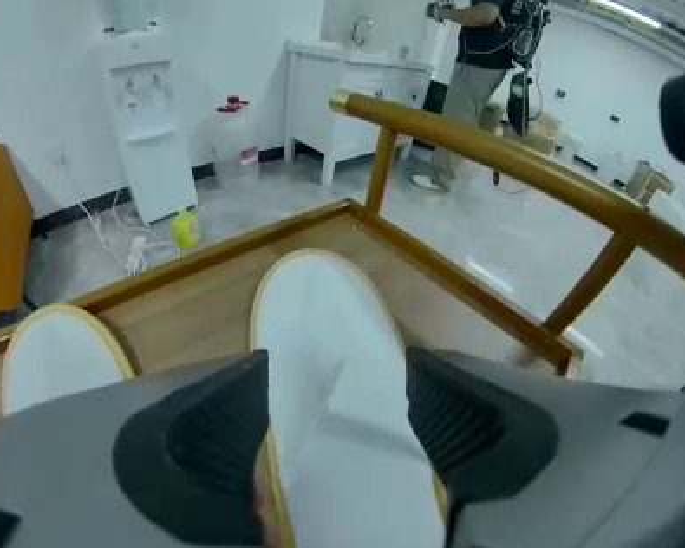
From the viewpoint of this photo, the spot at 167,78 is 71.0cm away.
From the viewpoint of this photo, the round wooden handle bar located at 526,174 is 16.1cm away.
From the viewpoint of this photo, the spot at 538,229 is 169.4cm away.
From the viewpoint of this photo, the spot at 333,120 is 123.1cm away.
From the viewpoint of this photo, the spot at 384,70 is 117.8cm away.
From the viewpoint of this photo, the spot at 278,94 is 131.4cm away.
